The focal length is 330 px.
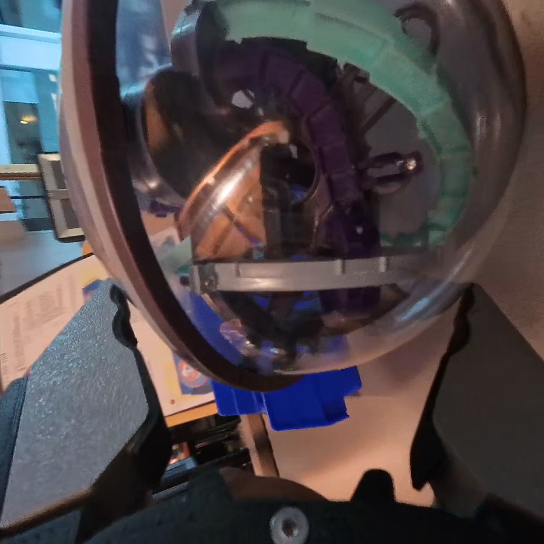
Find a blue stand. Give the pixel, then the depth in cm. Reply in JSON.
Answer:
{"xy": [296, 399], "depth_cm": 26.7}

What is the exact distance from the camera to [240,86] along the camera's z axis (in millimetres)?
83

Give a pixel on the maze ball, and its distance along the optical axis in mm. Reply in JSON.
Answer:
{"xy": [283, 143], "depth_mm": 85}

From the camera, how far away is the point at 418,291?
0.098 meters

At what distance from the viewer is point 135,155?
0.255ft

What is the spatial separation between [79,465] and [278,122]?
85 millimetres

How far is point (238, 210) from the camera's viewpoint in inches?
3.32

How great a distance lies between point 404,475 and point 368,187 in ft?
0.914

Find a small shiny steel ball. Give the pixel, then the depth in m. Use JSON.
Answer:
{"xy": [409, 163], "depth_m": 0.088}

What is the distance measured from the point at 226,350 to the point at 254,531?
53 mm

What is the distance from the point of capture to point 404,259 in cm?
9.9

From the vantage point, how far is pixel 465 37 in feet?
0.287

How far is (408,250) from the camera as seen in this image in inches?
3.87

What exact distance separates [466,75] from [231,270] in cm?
8.0

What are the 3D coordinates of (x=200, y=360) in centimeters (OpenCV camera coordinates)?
(-2.0, 2.6, 9.3)

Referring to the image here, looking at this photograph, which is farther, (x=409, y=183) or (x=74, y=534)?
(x=409, y=183)

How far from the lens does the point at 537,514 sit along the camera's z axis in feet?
0.161

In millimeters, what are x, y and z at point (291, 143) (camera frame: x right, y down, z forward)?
(5, -31, 85)
